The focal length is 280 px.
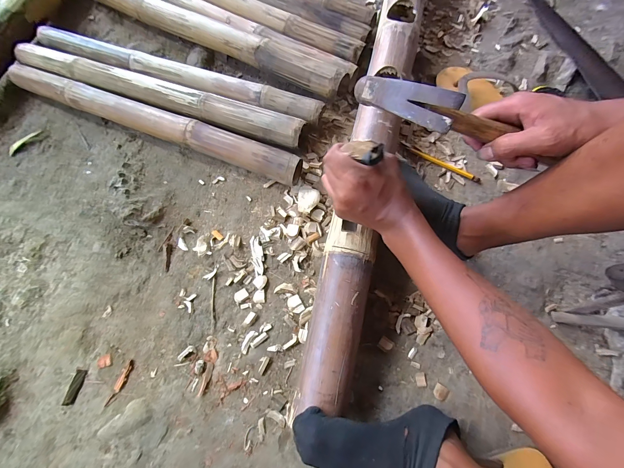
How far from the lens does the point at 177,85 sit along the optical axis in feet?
1.77

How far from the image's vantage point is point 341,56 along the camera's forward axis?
551mm

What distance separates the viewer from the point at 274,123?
0.49 m

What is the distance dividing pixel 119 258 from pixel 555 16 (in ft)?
3.46

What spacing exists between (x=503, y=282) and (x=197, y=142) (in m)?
0.59

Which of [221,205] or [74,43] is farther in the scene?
[74,43]

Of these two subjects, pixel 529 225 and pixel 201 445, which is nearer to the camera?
pixel 529 225

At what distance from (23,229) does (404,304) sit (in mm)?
731

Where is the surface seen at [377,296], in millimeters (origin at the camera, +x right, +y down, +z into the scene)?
(114, 109, 490)

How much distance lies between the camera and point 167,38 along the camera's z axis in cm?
62.3

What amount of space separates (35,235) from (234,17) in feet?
1.92

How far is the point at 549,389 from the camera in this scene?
21.5 cm

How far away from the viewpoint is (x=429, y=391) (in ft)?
1.47

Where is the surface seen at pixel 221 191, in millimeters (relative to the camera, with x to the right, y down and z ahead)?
(-172, -80, 533)

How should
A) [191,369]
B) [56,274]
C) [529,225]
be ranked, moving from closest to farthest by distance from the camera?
[529,225], [191,369], [56,274]

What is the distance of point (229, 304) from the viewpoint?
0.49 meters

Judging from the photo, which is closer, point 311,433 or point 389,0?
point 311,433

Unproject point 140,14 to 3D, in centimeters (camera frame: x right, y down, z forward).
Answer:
(-36.2, -46.5, 59.5)

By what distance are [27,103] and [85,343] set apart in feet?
1.77

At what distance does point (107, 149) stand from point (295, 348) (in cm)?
54.7

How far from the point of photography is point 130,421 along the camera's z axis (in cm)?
43.2

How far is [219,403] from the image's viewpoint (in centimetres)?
44.2

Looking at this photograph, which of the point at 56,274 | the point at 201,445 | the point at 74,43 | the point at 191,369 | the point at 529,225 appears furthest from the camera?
the point at 74,43
